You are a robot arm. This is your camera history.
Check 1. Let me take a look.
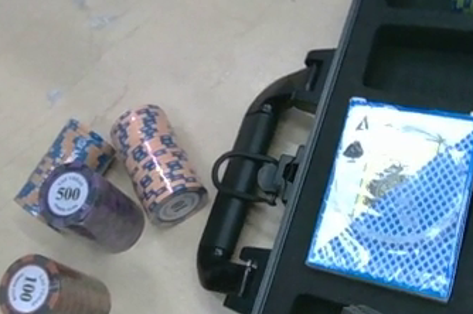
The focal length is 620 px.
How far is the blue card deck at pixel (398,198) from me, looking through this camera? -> 28.7 centimeters
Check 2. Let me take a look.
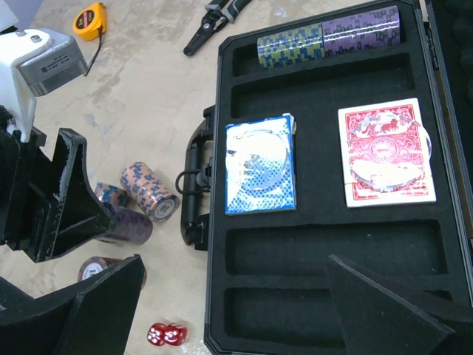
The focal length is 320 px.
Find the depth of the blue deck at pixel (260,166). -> 29.1 centimeters
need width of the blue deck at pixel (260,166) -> 6.4 centimeters
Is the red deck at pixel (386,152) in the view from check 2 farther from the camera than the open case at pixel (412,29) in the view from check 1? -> no
